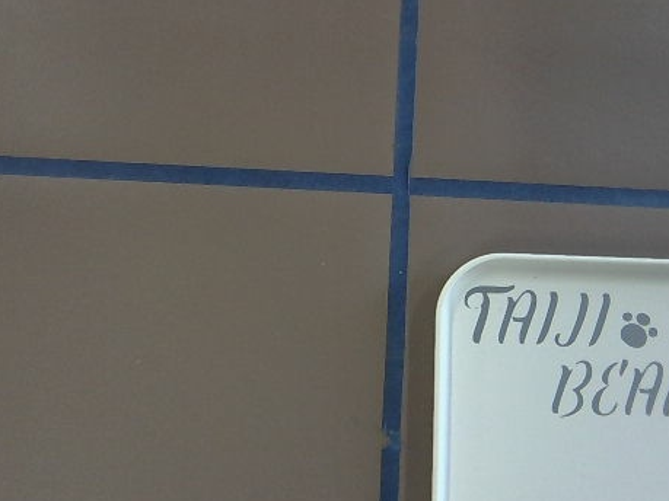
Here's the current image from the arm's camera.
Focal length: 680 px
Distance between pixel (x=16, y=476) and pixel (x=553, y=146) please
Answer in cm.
That's roughly 33.8 cm.

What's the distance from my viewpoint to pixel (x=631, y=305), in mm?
I'd say 375 mm.

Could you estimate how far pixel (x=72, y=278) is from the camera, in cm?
Depth: 35.7 cm.

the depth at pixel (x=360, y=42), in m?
Close to 0.371 m.

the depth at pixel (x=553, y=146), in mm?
I'd say 376 mm.

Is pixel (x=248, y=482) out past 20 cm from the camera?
Yep.

